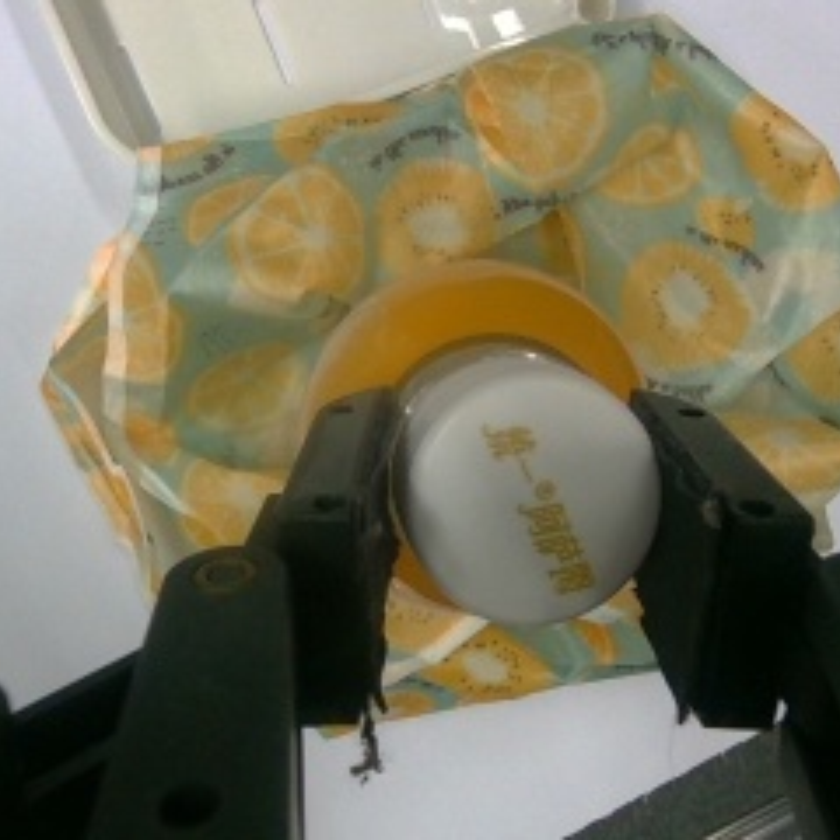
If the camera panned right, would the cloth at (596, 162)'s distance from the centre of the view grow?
No.
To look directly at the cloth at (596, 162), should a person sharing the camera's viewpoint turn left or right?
Right.
